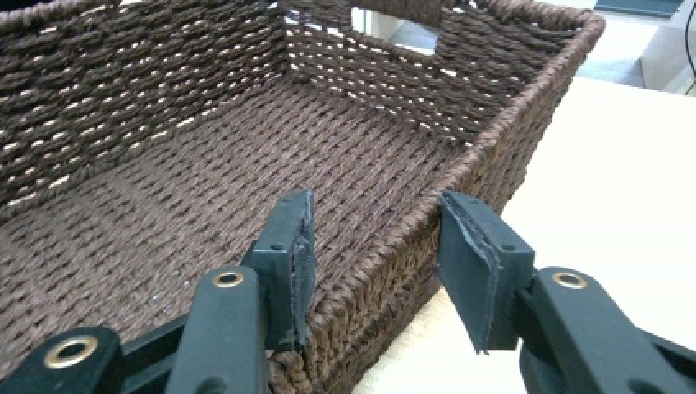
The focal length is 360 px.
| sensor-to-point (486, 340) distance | 76 millimetres |
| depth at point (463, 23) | 253 millimetres |
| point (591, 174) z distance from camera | 284 millimetres |
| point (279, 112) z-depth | 334 millimetres |
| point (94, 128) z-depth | 271 millimetres |
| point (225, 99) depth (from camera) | 341 millimetres |
